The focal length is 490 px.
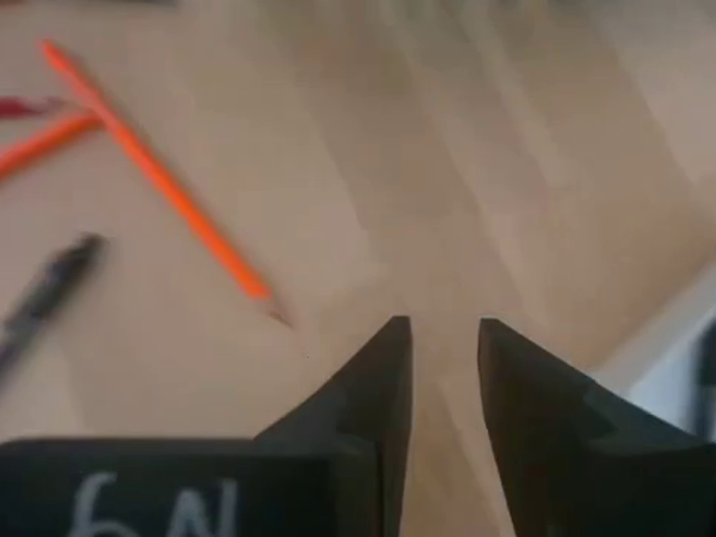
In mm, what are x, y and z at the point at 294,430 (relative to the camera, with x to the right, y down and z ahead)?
(-8, 20, 62)

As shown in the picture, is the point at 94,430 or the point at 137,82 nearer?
the point at 94,430

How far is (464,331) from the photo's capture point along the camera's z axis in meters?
0.20

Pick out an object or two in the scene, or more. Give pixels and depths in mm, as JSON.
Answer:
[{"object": "black pen", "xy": [713, 363], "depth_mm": 185}]

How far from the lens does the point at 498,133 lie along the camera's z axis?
0.21 m

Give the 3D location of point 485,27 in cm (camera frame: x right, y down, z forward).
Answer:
(6.0, -11.2, 22.1)

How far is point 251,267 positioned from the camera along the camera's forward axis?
21.6cm

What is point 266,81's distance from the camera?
229 mm

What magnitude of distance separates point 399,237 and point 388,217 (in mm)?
10

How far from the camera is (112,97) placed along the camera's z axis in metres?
0.24

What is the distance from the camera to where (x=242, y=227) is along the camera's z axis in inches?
8.64

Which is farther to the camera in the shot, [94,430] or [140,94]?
[140,94]

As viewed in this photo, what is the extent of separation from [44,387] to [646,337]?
254 millimetres

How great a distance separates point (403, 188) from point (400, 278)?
0.04 metres

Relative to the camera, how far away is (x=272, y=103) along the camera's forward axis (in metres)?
0.23

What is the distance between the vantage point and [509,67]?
0.22 meters

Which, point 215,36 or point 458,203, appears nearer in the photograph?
point 458,203

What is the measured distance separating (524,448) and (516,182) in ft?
0.49
